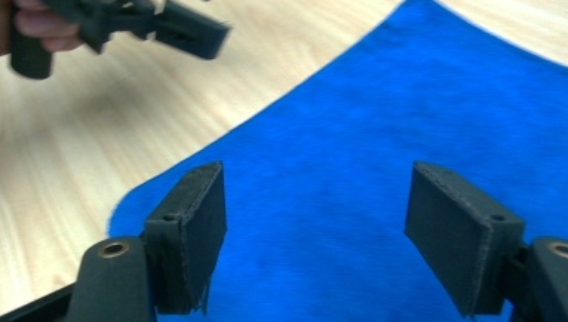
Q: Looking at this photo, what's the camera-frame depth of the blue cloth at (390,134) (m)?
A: 0.211 metres
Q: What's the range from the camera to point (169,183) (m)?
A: 0.208 metres
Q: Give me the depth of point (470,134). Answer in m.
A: 0.204 metres
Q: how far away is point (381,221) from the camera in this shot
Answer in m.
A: 0.177 metres
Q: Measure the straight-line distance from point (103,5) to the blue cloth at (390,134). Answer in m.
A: 0.180 metres
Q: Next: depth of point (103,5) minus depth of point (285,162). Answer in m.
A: -0.042 metres
